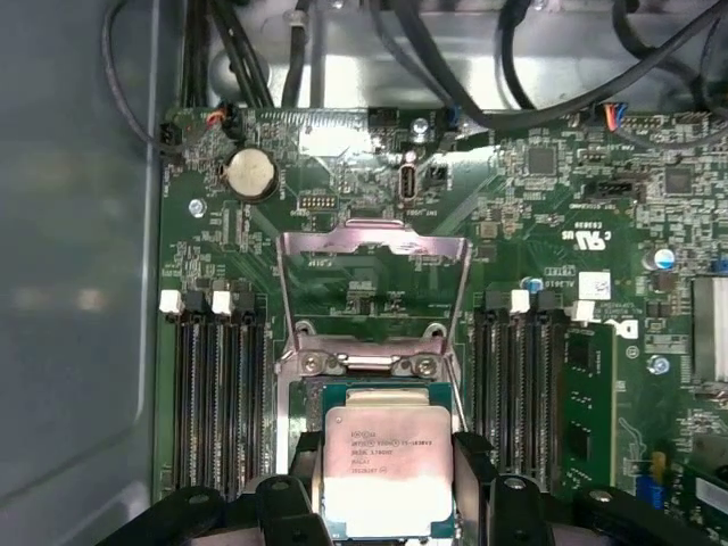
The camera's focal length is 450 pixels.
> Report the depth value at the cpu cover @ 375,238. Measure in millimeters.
190 mm
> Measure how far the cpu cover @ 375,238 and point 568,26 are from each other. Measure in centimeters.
13.5 cm
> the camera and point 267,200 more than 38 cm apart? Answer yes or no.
no
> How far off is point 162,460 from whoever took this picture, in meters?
0.188 m
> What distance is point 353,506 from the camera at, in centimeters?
15.0 cm
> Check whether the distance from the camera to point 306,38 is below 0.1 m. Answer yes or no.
no
